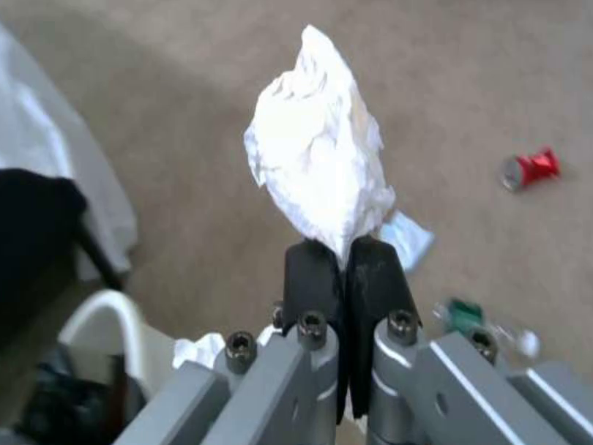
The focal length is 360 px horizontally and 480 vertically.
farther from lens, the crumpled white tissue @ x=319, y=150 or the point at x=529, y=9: The point at x=529, y=9
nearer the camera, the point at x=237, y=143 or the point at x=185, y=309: The point at x=185, y=309
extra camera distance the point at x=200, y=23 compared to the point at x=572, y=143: 56.4 cm
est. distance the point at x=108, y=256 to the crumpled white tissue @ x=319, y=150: 75.0 cm
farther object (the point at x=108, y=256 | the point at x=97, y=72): The point at x=97, y=72
